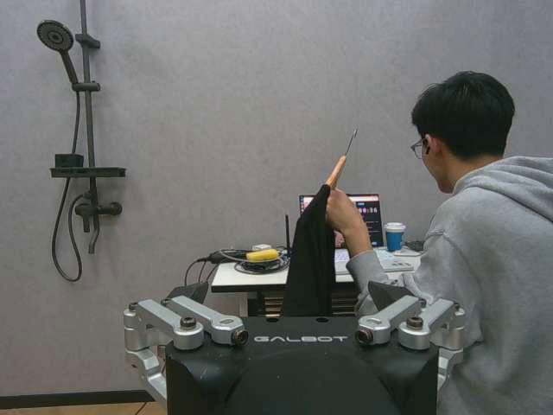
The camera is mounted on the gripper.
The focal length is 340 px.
Measured from the camera, the spot at pixel (251, 63) is 1.5 m away.
Comparing the spot at pixel (526, 32) and the spot at pixel (139, 397), the smaller distance from the camera belongs to the spot at pixel (526, 32).
The distance between the lens and the spot at pixel (209, 258) is 1.3 m.
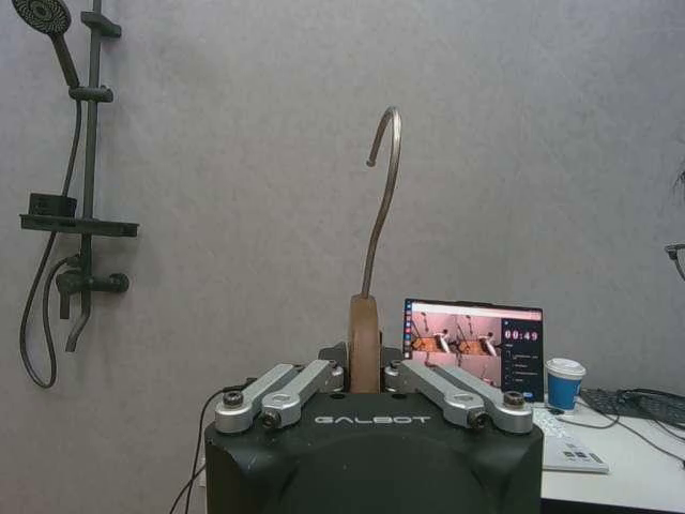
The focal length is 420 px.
Measured from the camera, the spot at pixel (344, 166) is 1.2 m away.
The distance between the lens and the spot at pixel (254, 116) is 1.2 m.
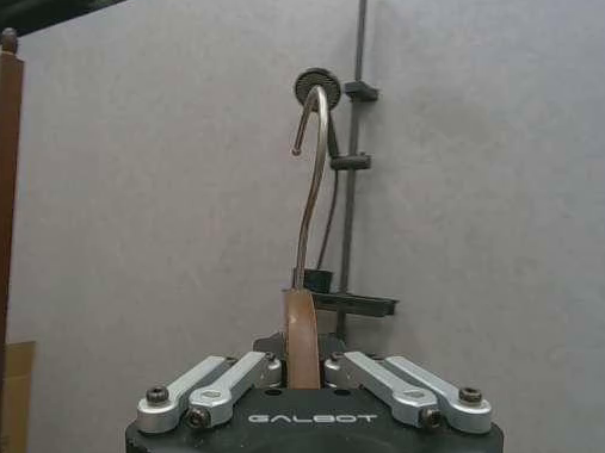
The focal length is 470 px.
Measured from the camera, the spot at pixel (455, 4) is 1.2 m away.
The distance between the lens and the spot at pixel (253, 116) is 1.4 m.
